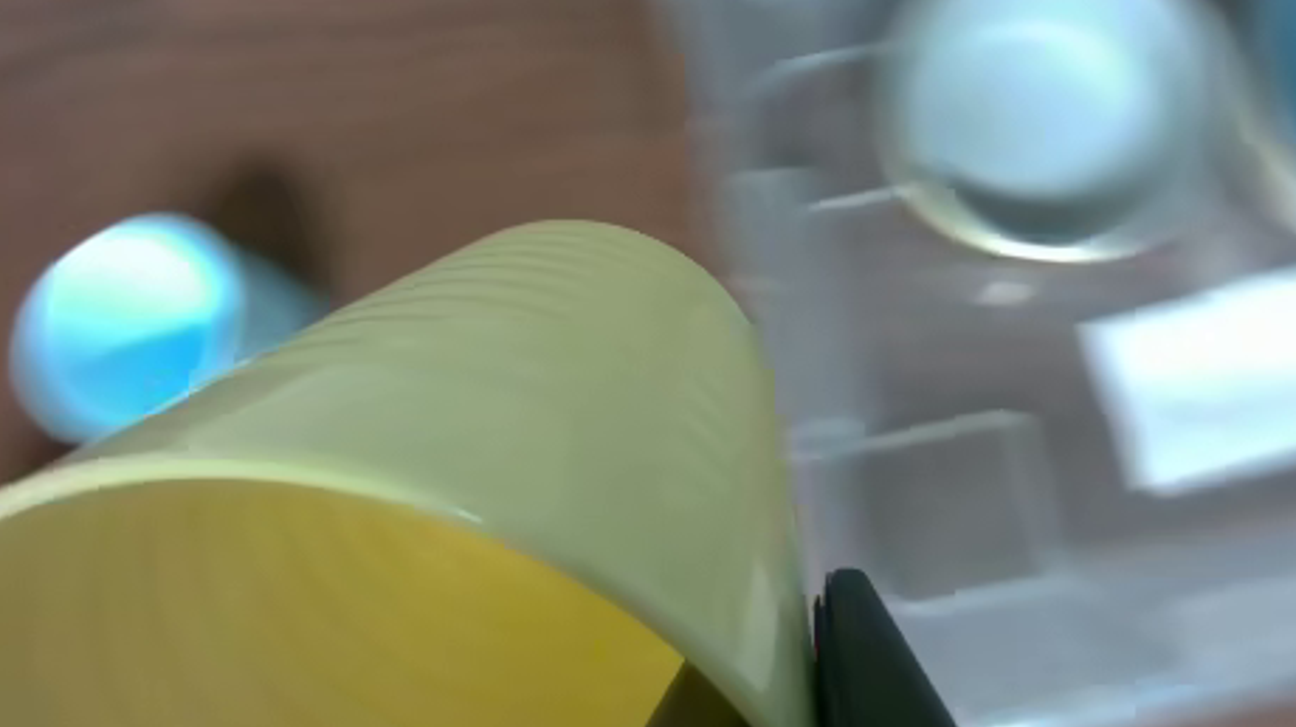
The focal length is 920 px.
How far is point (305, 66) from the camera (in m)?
0.44
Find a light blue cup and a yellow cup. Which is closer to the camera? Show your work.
Light blue cup: pixel (159, 305), depth ≈ 36.1 cm
Yellow cup: pixel (184, 660), depth ≈ 9.8 cm
Depths: 9.8 < 36.1
Closer to the camera: yellow cup
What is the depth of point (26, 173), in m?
0.44
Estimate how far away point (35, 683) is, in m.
0.08
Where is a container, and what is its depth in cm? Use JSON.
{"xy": [1235, 469], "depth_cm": 37.3}
